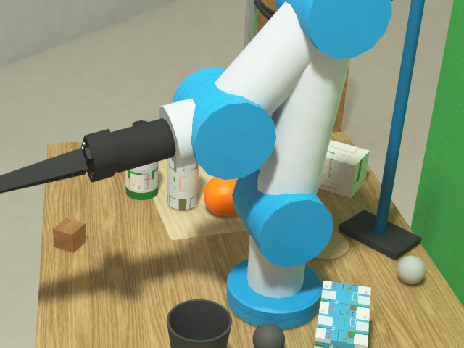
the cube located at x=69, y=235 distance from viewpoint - 1.20 metres.
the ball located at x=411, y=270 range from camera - 1.16 metres.
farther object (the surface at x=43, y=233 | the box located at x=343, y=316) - The surface at x=43, y=233.
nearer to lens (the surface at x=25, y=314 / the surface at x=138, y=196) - The surface at x=138, y=196.
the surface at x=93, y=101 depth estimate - 3.71 metres.
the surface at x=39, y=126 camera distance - 3.45 metres.
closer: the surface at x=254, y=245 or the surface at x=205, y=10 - The surface at x=254, y=245.
